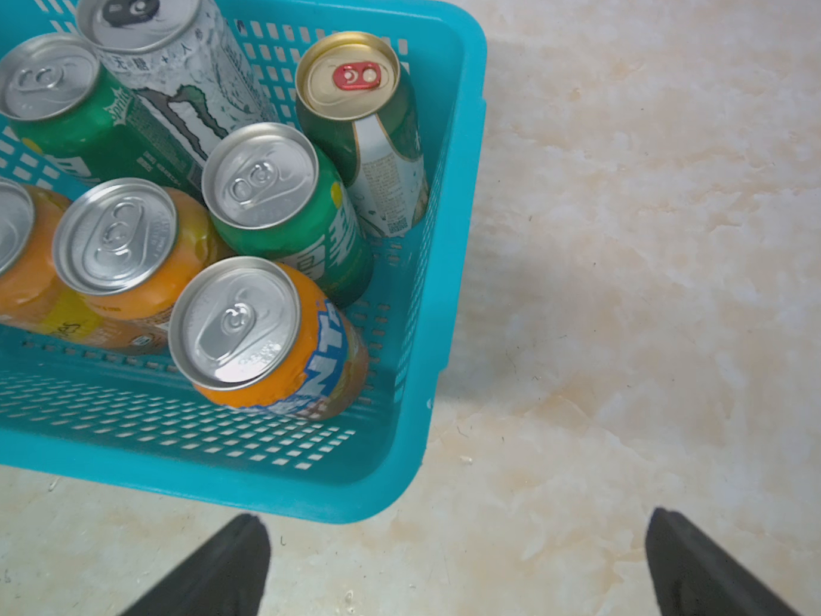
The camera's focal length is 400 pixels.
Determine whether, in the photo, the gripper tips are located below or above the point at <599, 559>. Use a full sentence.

In the photo, the gripper tips are above the point at <599, 559>.

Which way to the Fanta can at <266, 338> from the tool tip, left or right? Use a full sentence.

With the gripper as reference, the Fanta can at <266, 338> sits to the left.

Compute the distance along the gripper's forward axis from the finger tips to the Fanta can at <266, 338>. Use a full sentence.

The along-axis distance from the fingertips to the Fanta can at <266, 338> works out to 3.0 inches.

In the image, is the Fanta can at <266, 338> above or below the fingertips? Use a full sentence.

The Fanta can at <266, 338> appears above the fingertips in the image.

